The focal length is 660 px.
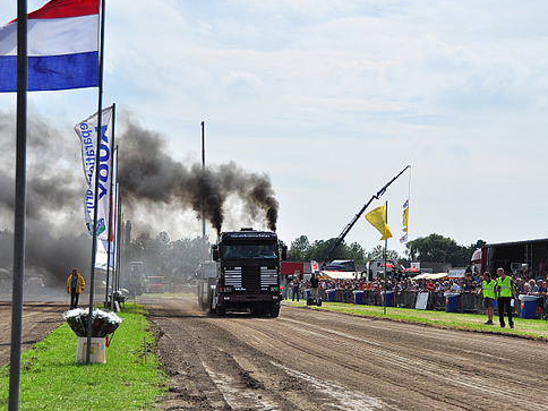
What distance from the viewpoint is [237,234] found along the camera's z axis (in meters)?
28.9

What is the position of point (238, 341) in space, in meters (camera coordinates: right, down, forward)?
(-0.90, 3.45, 16.84)

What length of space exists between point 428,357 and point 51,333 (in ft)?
32.6

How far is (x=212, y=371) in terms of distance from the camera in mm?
11379

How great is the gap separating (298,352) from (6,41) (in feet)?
30.9

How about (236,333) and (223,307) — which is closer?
(236,333)

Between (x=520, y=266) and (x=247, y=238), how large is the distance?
51.4 feet

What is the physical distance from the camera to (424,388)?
376 inches

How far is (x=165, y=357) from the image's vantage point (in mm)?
13312

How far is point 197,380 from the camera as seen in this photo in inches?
406

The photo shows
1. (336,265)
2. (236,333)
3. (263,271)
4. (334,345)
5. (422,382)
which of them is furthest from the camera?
(336,265)

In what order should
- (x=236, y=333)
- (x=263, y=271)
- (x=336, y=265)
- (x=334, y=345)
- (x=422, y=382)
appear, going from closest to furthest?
(x=422, y=382)
(x=334, y=345)
(x=236, y=333)
(x=263, y=271)
(x=336, y=265)

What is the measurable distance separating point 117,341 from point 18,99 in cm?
1206

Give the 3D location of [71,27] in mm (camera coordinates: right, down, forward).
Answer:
(-2322, -2045, 7822)

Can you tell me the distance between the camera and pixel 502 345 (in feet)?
51.2

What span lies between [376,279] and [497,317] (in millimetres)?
19888

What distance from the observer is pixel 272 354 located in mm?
13949

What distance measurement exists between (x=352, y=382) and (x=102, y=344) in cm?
451

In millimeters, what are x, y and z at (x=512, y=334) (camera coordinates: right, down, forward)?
(6795, 3683, 18553)

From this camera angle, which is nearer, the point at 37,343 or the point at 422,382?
the point at 422,382

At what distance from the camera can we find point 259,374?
1112cm

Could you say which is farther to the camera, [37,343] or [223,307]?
[223,307]

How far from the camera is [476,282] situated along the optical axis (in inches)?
1259
